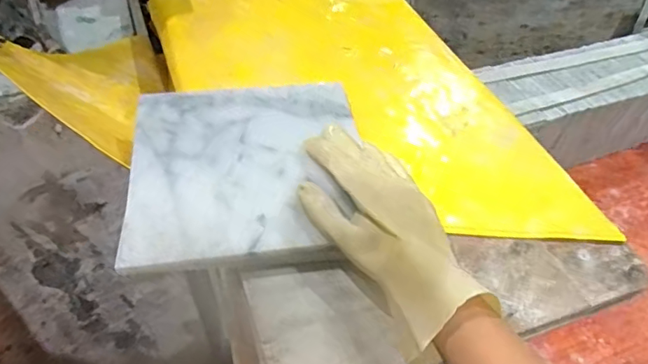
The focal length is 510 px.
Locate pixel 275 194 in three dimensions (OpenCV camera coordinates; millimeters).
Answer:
(-39, 10, 414)

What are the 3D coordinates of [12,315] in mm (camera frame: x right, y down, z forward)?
(-458, 196, 751)

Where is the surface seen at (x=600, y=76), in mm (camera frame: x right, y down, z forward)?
(640, -244, 1185)

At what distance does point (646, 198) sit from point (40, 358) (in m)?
1.314

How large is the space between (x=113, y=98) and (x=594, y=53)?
1165mm

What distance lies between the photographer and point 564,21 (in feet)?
5.641

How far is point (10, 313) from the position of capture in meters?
0.749

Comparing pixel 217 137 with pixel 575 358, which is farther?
pixel 575 358

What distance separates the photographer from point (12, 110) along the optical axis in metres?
0.631

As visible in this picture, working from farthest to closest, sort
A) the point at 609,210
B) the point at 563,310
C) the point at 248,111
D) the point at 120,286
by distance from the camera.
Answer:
1. the point at 609,210
2. the point at 120,286
3. the point at 248,111
4. the point at 563,310

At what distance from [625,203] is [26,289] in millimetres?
1227

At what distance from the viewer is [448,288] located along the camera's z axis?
30.9cm

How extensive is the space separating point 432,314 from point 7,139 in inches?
23.18

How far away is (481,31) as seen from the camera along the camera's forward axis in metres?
1.689

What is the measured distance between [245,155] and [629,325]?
87.3cm

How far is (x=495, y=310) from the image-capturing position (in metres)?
0.324

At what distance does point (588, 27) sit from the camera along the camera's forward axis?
5.694 feet

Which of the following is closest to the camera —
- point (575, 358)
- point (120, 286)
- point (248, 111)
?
point (248, 111)

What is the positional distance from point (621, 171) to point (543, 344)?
1.896ft

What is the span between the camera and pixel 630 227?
3.721ft

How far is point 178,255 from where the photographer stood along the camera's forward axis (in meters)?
0.374

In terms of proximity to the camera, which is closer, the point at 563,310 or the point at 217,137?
the point at 563,310

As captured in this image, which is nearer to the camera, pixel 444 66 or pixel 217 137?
pixel 217 137
